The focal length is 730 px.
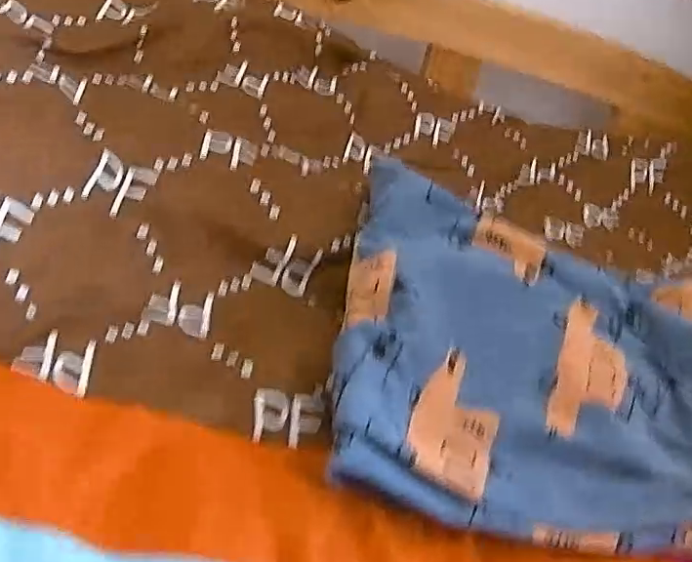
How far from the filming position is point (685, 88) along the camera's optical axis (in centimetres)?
62.7

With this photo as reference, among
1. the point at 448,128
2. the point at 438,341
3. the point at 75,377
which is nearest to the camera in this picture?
the point at 75,377

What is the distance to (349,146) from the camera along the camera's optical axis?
0.49 metres

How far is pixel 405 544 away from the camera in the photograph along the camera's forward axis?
0.899ft

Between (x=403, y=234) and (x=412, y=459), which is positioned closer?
(x=412, y=459)

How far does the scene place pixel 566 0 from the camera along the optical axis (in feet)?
2.16

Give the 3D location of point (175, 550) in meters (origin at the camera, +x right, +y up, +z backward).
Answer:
(-0.059, -0.094, -0.234)

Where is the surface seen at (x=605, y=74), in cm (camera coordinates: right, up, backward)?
(24.3, 19.5, -62.0)

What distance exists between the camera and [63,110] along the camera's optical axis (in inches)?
13.40

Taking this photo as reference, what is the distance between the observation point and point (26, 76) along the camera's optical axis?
334mm

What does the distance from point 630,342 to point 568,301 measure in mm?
42

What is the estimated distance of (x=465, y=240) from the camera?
1.294ft

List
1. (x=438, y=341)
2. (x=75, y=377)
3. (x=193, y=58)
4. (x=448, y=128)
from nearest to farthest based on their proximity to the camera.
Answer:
(x=75, y=377) → (x=438, y=341) → (x=193, y=58) → (x=448, y=128)

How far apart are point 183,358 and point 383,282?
0.329 feet

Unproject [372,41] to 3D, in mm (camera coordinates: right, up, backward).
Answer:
(27, 205, -595)

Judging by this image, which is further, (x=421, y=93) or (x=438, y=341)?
(x=421, y=93)

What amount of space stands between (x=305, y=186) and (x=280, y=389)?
0.14m

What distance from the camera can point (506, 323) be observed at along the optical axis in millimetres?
352

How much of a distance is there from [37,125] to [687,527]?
36.8 centimetres

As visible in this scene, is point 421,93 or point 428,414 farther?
point 421,93

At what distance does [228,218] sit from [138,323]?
0.08 meters

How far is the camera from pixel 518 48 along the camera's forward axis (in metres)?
0.61

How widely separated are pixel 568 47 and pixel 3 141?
493 millimetres
